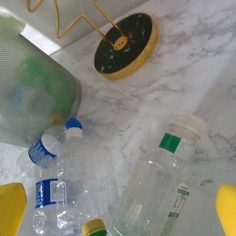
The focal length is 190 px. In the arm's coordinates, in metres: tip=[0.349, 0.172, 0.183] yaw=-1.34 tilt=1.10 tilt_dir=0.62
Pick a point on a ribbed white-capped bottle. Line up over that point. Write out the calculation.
Ribbed white-capped bottle: pixel (159, 187)
Spot straight below the gripper: (214, 217)
Gap right in the image ≈ -0.035 m
Gap up in the image ≈ 0.027 m
Image right, in the arm's axes = (cos(yaw), sin(yaw)) = (cos(-1.34), sin(-1.34)) = (0.229, -0.973)
Image up, in the arm's axes = (-sin(yaw), cos(yaw)) = (0.973, 0.229)
Move = gap right · image right + gap up · image up = -0.035 · (0.229, -0.973) + 0.027 · (0.973, 0.229) = (0.018, 0.040) m
New position = tip + move = (0.349, 0.172) + (0.018, 0.040) = (0.367, 0.212) m
Distance to move = √(0.018² + 0.040²) = 0.044 m
Lined up to begin with (within 0.02 m)? 0.044 ≥ 0.02, so no
